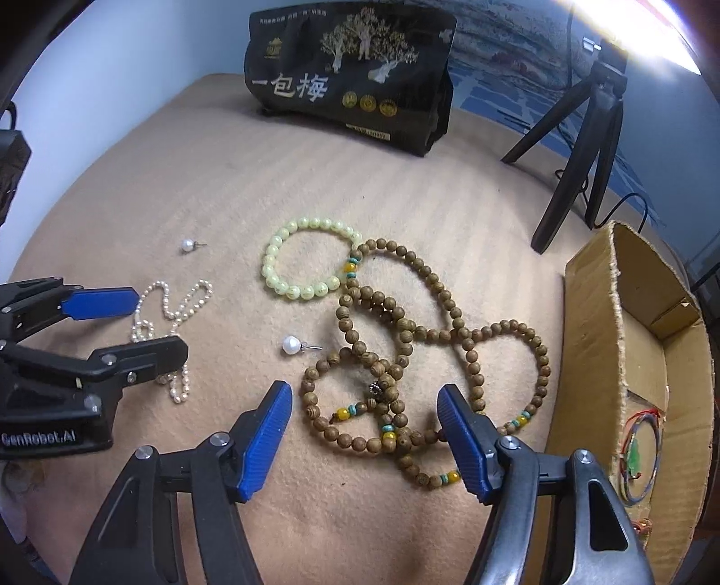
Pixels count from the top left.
**Question:** I'm wondering how far the black printed bag at (351, 86) is from the open cardboard box at (594, 338).
**Answer:** 26.7 cm

**Question:** If you measured from the camera, how much farther would the surface at (528, 119) be than the open cardboard box at (594, 338)?
**Answer:** 27.8 cm

**Question:** The black printed bag at (351, 86): more than 32 cm from the lens or not?
**Answer:** no

**Question:** How far does the surface at (296, 308) lie from the point of view of this shot?
**Answer:** 14.6 cm

